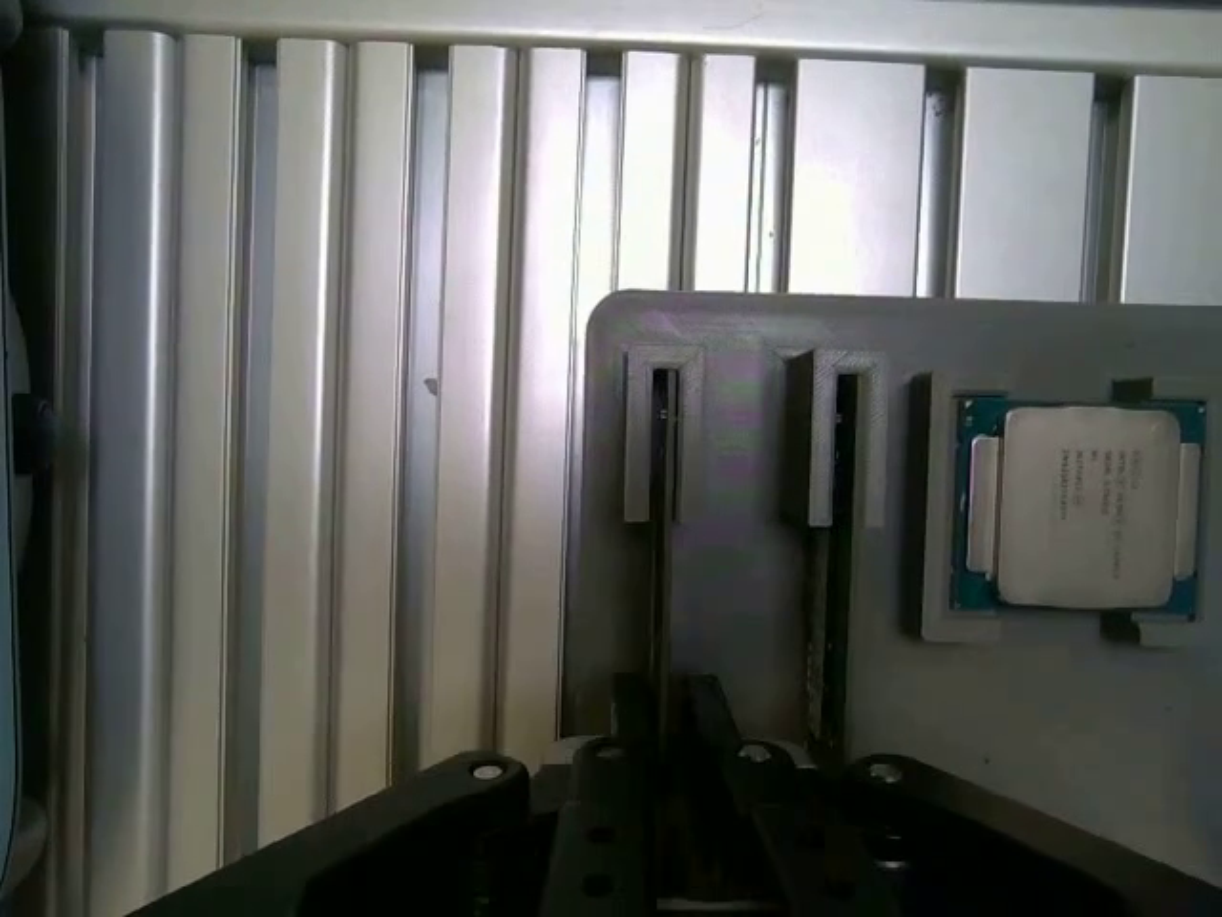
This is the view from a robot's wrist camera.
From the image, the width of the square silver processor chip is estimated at 3.9 cm.
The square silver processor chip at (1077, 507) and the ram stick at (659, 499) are 8.9 cm apart.
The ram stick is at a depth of 15.0 cm.
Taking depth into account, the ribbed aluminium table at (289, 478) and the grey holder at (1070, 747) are 19.4 cm apart.
